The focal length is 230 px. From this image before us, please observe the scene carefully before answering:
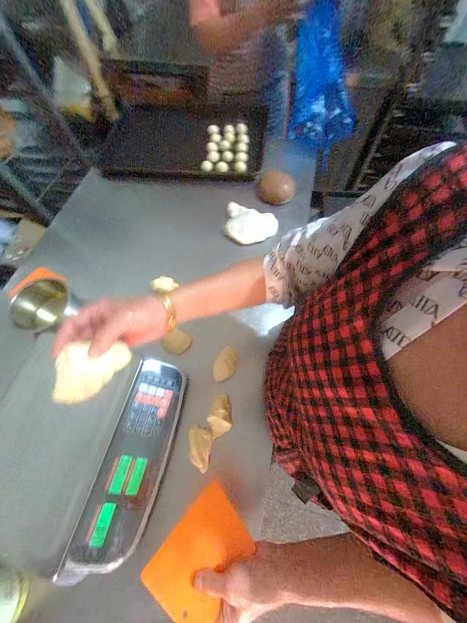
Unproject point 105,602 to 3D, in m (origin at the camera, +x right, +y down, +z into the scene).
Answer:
(-0.298, 0.674, 0.538)

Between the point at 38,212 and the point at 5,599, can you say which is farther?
the point at 38,212

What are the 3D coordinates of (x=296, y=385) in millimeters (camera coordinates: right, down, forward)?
(75, 88, 275)

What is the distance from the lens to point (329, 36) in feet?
0.938

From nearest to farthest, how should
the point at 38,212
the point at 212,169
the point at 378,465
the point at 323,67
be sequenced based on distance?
the point at 378,465
the point at 323,67
the point at 212,169
the point at 38,212

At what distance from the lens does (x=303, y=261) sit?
29.7cm

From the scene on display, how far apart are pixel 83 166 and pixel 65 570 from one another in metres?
1.815

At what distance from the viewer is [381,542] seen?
0.610ft

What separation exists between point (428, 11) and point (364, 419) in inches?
18.53

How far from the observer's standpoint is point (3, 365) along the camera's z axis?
1.342 meters

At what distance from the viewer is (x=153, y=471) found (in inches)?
17.26

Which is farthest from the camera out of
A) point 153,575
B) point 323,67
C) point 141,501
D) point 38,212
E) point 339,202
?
point 38,212

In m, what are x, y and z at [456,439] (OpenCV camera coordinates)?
(0.144, 0.082, 0.150)

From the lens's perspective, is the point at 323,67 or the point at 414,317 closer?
the point at 414,317

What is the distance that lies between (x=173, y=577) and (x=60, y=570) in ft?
0.602

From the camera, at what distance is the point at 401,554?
0.171 m

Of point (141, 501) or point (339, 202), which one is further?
point (339, 202)

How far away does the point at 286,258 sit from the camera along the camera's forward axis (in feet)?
1.045

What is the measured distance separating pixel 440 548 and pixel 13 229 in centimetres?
164.6

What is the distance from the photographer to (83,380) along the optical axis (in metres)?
0.240

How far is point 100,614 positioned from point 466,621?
0.760 metres

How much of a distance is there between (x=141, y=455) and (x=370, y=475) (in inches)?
15.60

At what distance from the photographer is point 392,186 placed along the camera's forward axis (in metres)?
0.204
